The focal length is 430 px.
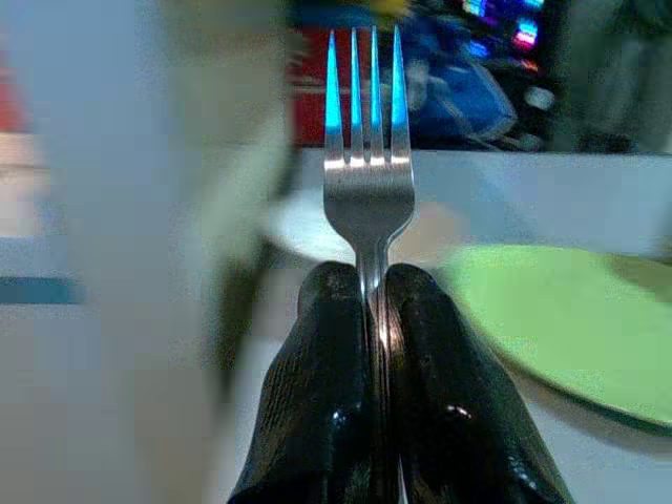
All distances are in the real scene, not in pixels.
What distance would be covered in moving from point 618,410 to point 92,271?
0.327 metres

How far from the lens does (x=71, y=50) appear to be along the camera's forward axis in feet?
0.710

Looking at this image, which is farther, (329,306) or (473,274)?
(473,274)

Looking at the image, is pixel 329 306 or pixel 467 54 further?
pixel 467 54

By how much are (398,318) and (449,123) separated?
33.71 inches

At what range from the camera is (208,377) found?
32.5 cm

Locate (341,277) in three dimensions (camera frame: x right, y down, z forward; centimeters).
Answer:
(0.1, 0.6, 9.1)

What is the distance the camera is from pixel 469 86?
864 millimetres

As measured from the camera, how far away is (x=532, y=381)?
0.857ft

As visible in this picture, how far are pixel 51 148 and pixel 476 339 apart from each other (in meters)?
0.262

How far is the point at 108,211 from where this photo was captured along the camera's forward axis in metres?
0.258

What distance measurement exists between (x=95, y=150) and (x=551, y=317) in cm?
32.8

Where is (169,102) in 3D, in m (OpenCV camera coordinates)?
(-0.088, -0.077, 0.226)

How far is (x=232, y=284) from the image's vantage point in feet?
1.152

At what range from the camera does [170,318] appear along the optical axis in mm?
296

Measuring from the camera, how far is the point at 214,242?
0.304 meters

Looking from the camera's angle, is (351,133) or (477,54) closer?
(351,133)

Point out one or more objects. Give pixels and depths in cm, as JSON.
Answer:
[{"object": "fork", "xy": [369, 194], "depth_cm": 11.6}]
